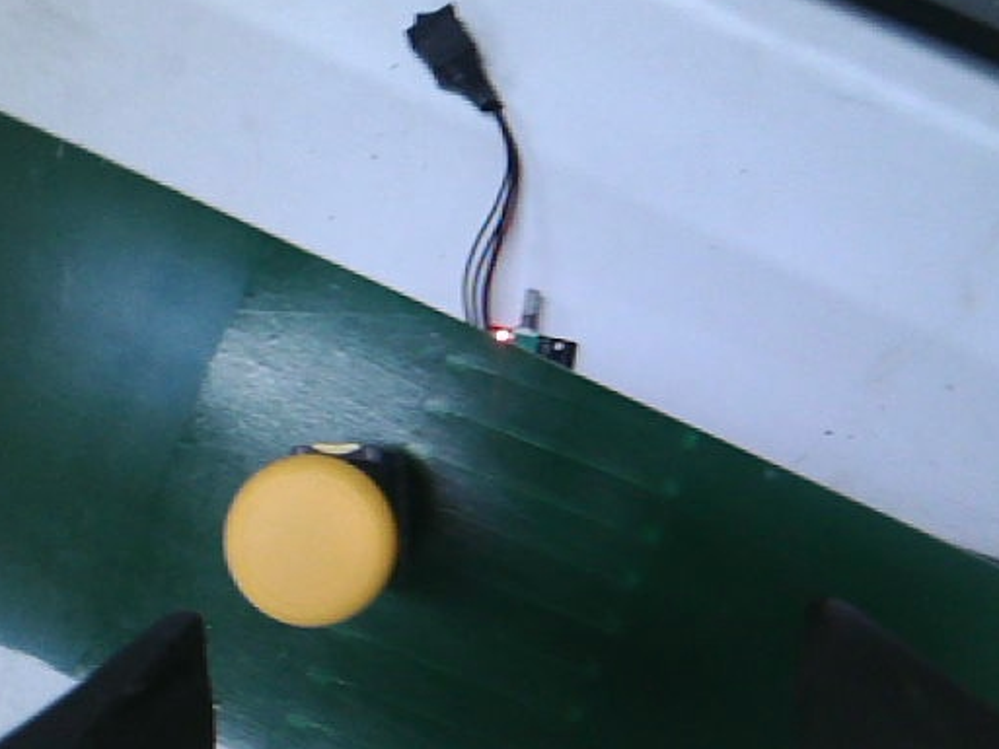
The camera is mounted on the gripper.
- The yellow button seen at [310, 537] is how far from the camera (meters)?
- Estimated at 0.189 meters.
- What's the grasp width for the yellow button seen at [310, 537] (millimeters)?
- 34 millimeters or so.
